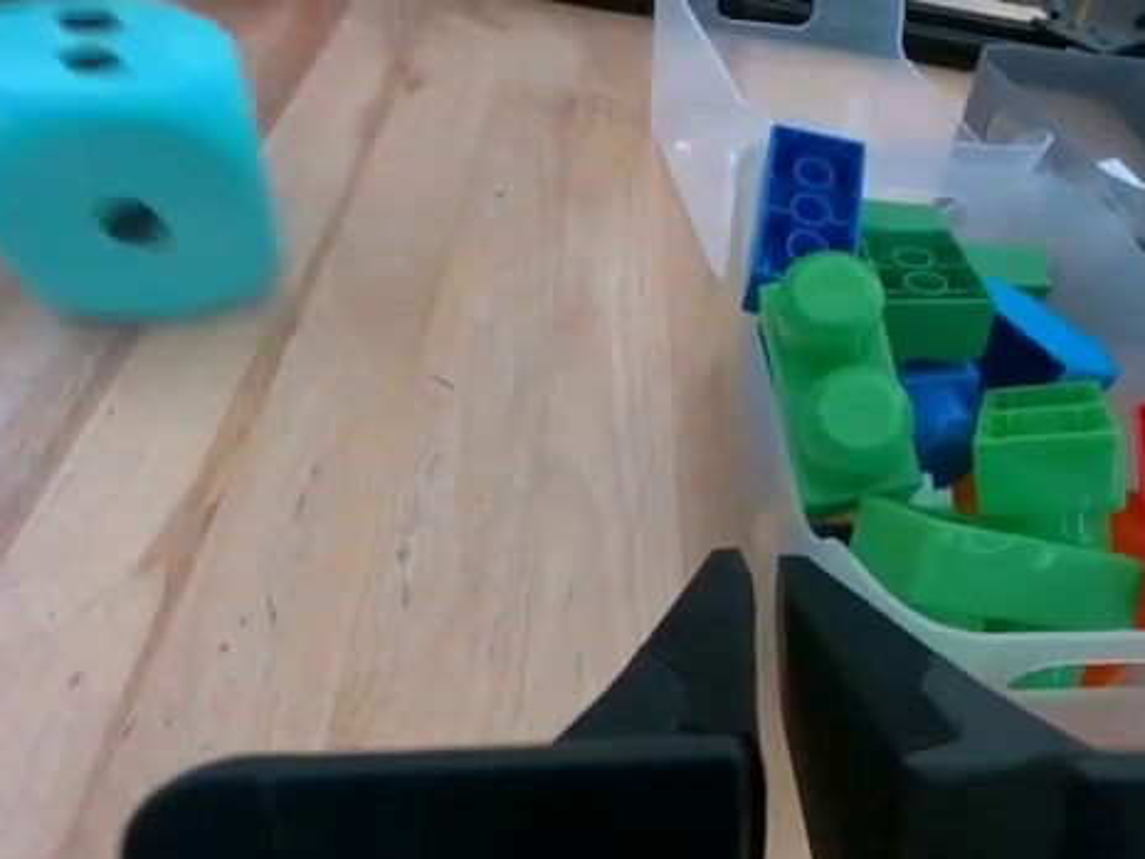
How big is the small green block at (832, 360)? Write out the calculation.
Physical size ≈ 6.1 cm
Endpoints: (808, 258), (865, 495)
Size in pixels = √((865 − 808)² + (495 − 258)²) = 244 px
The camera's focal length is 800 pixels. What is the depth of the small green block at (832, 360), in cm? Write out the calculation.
Distance = focal length × physical size ÷ size in pixels = 800 × 6.1 ÷ 244 = 20.0 cm
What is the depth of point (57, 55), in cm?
24.2
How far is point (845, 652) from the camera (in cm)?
7.5
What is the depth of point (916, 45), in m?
0.582
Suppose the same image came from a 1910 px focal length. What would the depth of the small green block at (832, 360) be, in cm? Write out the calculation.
Distance = focal length × physical size ÷ size in pixels = 1910 × 6.1 ÷ 244 = 47.8 cm
